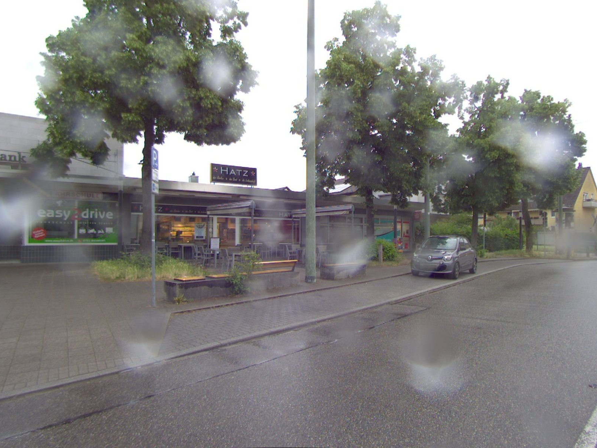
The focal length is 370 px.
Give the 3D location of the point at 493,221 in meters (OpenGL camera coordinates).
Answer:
(20.91, 0.27, -40.16)

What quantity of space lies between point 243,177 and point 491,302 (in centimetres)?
1513

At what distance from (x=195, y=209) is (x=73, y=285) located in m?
11.2

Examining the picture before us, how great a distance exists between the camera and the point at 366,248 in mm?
19344

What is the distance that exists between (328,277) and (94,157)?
10113 mm

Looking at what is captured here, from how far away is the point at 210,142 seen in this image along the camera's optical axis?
16952 mm

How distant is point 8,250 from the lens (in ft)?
55.6

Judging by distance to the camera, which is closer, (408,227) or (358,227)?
(358,227)

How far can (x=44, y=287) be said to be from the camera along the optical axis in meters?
9.23

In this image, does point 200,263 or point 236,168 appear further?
point 236,168

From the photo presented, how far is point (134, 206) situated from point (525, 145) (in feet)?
76.2

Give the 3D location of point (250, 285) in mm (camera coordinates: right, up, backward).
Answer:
(-1243, -1518, -9405)

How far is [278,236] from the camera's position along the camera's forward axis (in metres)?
26.3

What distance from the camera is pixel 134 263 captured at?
42.0 ft

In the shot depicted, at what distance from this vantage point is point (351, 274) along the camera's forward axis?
12.8 m

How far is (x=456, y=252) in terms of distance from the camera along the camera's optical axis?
13.8m

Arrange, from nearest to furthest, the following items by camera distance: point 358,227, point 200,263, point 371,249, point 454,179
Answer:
point 200,263 < point 371,249 < point 454,179 < point 358,227

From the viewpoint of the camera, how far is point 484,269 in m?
16.1

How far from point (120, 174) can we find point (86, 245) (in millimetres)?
3745

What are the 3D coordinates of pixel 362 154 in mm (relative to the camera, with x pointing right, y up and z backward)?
(3453, 3577, -19942)

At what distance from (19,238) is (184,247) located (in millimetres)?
7656

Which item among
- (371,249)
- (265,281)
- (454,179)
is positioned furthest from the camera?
(454,179)
